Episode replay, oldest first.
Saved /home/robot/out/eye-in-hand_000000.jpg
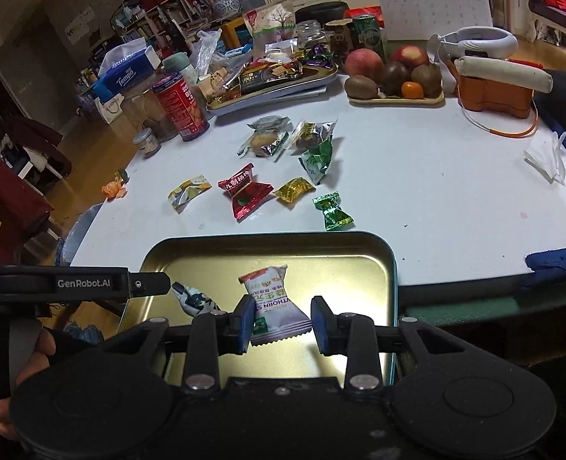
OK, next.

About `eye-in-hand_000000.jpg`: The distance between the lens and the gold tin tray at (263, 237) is 12.0 inches.
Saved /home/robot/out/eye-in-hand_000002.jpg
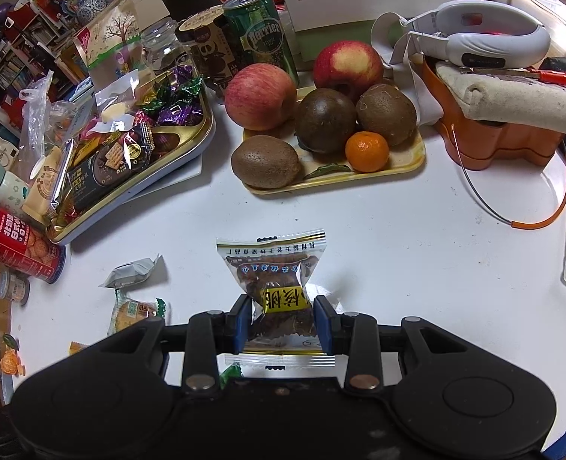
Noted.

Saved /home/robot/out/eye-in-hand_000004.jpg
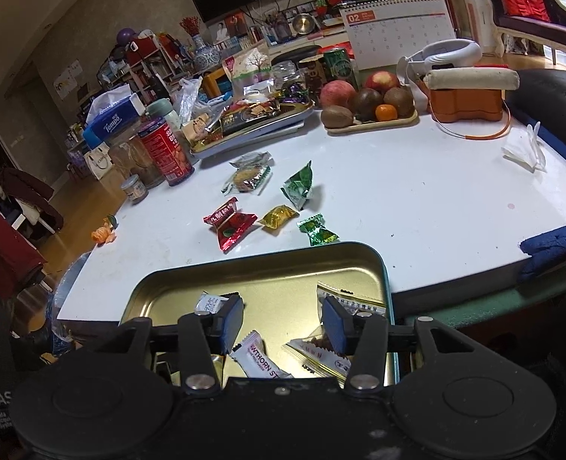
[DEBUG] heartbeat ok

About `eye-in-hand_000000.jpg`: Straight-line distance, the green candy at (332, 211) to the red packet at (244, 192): 4.9 inches.
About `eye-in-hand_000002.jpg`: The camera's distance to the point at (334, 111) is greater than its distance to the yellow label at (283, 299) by 3.9 inches.
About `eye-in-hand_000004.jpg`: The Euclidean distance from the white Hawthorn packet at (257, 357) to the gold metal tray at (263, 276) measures 3.9 inches.
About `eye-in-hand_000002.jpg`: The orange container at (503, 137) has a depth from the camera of 7.5 inches.
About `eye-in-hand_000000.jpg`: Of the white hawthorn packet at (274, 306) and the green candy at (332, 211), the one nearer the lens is the white hawthorn packet.
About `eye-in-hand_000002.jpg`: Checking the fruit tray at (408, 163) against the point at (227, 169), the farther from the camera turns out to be the point at (227, 169).
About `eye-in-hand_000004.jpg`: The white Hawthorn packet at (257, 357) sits 8.7 inches from the camera.
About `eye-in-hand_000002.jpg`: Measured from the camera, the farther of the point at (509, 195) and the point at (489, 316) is the point at (509, 195).
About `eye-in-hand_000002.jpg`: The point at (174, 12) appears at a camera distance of 42.0 inches.
